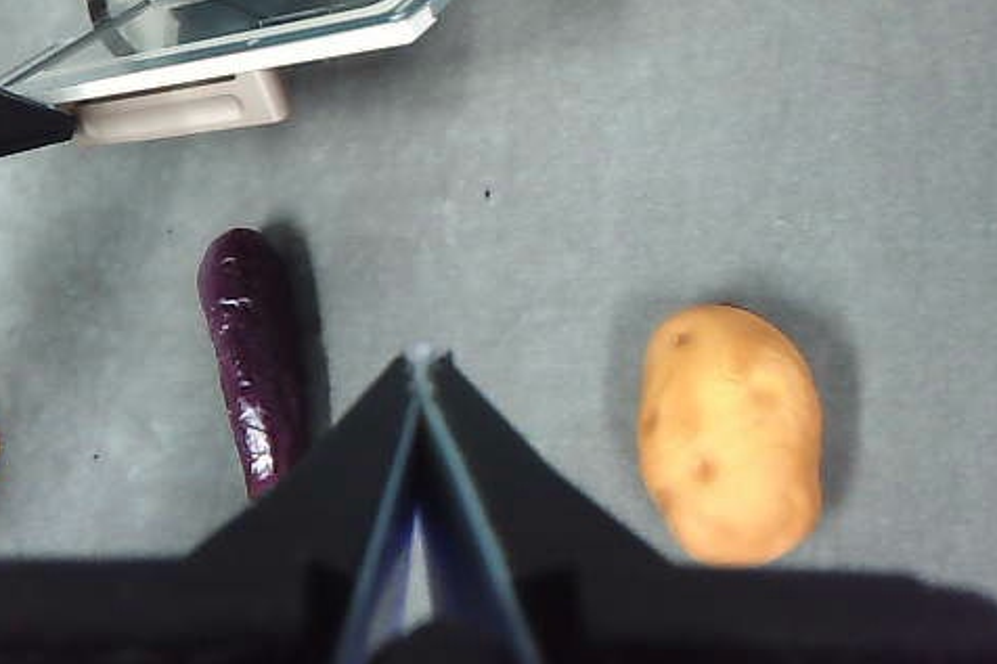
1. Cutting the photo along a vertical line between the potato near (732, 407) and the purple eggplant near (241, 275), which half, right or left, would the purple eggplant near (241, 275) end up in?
left
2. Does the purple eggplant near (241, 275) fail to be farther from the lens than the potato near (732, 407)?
no
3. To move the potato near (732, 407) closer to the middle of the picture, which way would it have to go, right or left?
left
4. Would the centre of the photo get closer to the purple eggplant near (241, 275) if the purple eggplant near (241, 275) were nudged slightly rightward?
yes
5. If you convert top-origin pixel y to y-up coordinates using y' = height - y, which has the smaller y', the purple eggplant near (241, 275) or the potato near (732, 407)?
the potato
